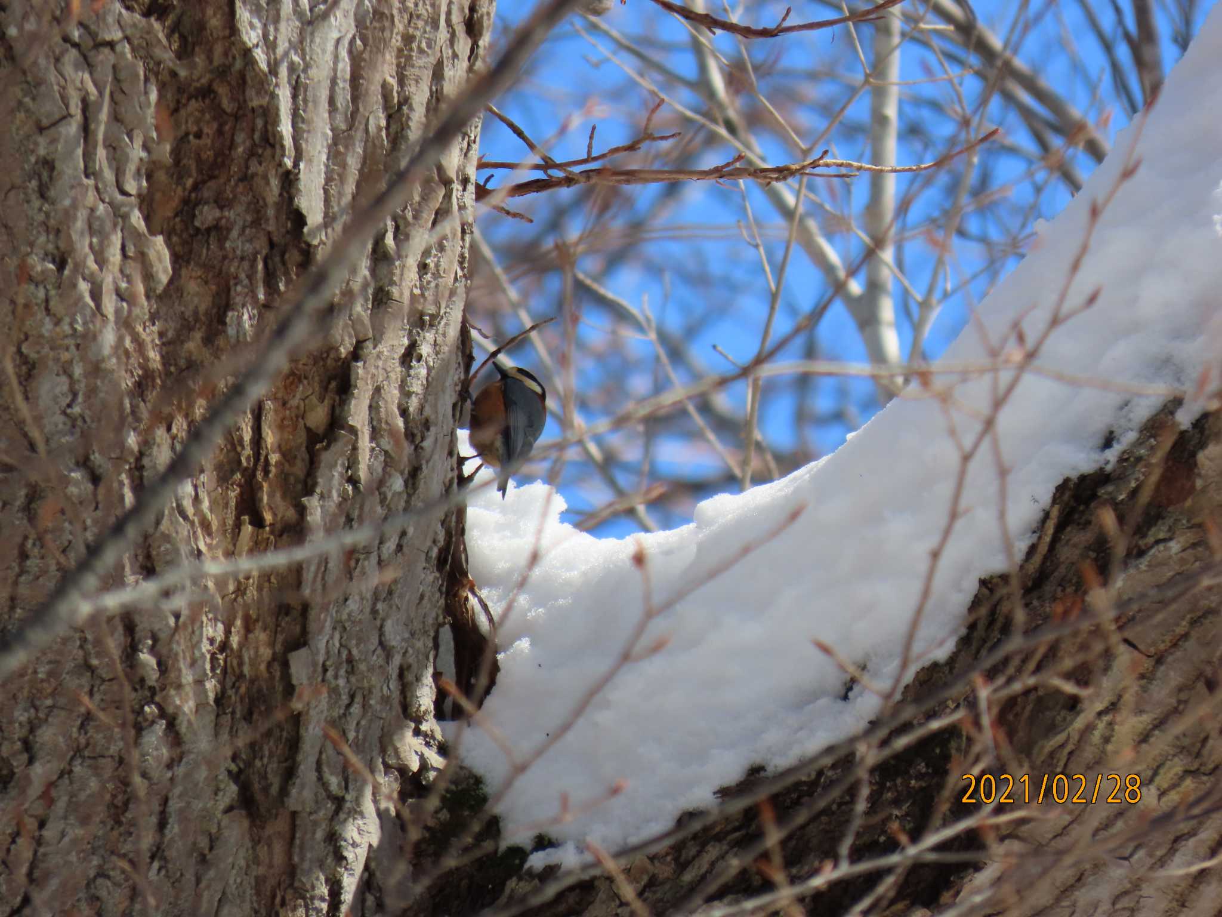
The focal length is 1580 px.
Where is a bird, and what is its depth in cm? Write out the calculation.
Pixel: (507, 421)
Edge pixels: (501, 498), (518, 367)
Span in the image = sqrt((518 - 501)^2 + (498 - 367)^2) = 132 px
Physical span ≈ 9.0 cm
Depth = focal length * physical span / span in the image = 1580 * 9.0 / 132 = 107.7 cm
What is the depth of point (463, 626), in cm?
86.9
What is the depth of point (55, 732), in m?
0.717
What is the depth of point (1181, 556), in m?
0.723
